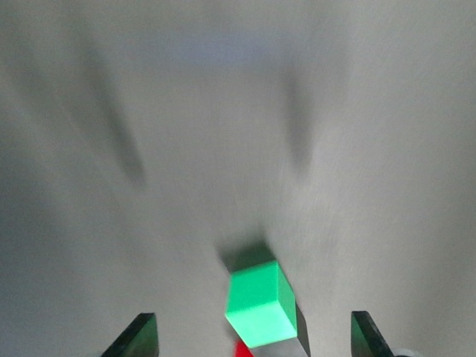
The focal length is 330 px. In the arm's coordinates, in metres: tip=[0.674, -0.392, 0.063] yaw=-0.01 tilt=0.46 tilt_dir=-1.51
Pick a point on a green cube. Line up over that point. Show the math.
Green cube: pixel (261, 309)
Spot straight below the gripper: (256, 249)
Error right in the image ~ 0.002 m
Error up in the image ~ -0.013 m
Image right, in the arm's axes = (cos(yaw), sin(yaw)) = (cos(-0.01), sin(-0.01)) = (1.000, -0.010)
Image up, in the arm's axes = (-sin(yaw), cos(yaw)) = (0.010, 1.000)
Move = error right * image right + error up * image up = 0.002 * (1.000, -0.010) + (-0.013) * (0.010, 1.000) = (0.002, -0.013) m
Target = tip + move = (0.674, -0.392) + (0.002, -0.013) = (0.676, -0.405) m
Length of the move = sqrt(0.002**2 + (-0.013)**2) = 0.013 m
Already lined up (within 0.02 m)? 0.013 < 0.02, so yes
